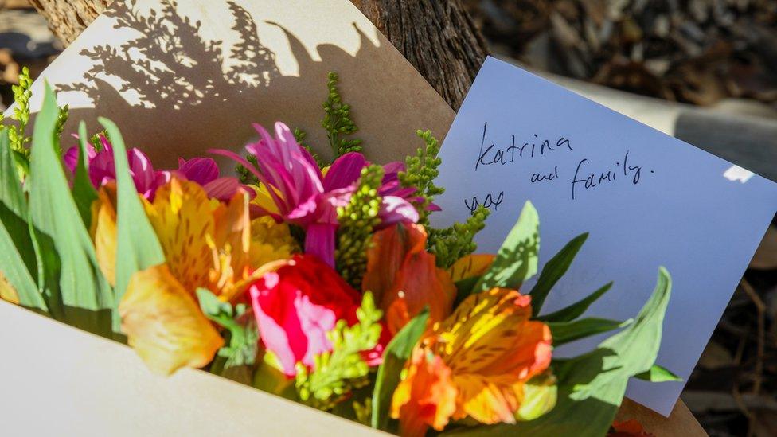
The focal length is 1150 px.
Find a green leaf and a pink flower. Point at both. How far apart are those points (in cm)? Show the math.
Green leaf: pixel (64, 232), depth ≈ 46.5 cm
Pink flower: pixel (313, 188), depth ≈ 50.6 cm
Difference in the image plane ≈ 10.0 cm
Depth difference = 50.6 - 46.5 = 4.1 cm
Straight-line distance = √(difference in the image plane² + depth difference²) = √(10.0² + 4.1²) = 10.8 cm
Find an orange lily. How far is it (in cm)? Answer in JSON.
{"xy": [188, 268], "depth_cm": 47.4}
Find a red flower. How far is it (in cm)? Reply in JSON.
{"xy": [302, 309], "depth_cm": 44.4}
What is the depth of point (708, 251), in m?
0.567
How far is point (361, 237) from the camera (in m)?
0.496
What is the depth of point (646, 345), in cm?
46.7
